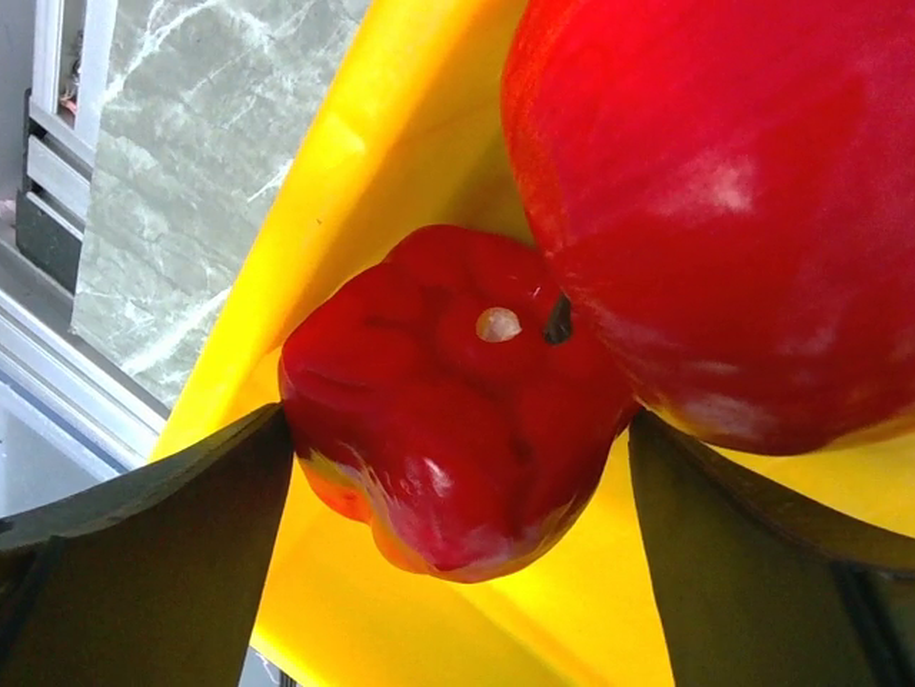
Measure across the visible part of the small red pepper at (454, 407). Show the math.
Actual size ≈ 6.0 cm
Endpoints: (355, 277), (555, 541)
Size in pixels = sqrt((555 - 355)^2 + (541 - 277)^2) = 331 px
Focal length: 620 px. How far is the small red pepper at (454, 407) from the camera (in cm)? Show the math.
Depth = focal length * actual size / size in pixels = 620 * 6.0 / 331 = 11.2 cm
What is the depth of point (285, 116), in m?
0.164
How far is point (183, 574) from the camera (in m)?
0.094
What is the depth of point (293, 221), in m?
0.100
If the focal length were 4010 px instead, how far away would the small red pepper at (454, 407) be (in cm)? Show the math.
Depth = focal length * actual size / size in pixels = 4010 * 6.0 / 331 = 72.7 cm
